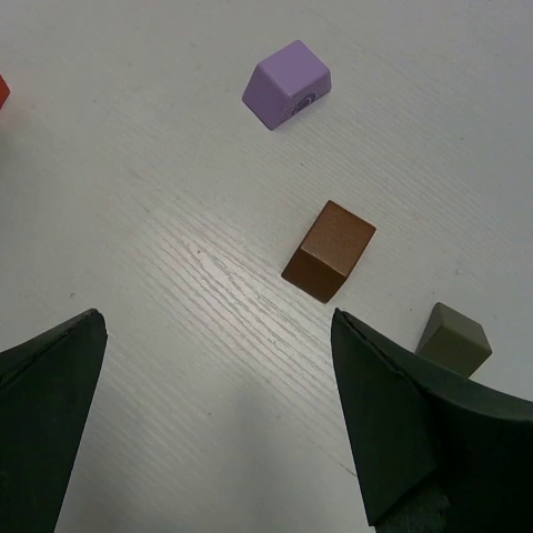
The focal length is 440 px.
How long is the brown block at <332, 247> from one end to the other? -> 0.047 m
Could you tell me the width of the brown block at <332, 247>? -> 0.028 m
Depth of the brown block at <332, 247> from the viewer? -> 0.224 m
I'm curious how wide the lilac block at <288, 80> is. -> 0.049 m
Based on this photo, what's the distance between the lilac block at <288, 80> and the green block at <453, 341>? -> 0.171 m
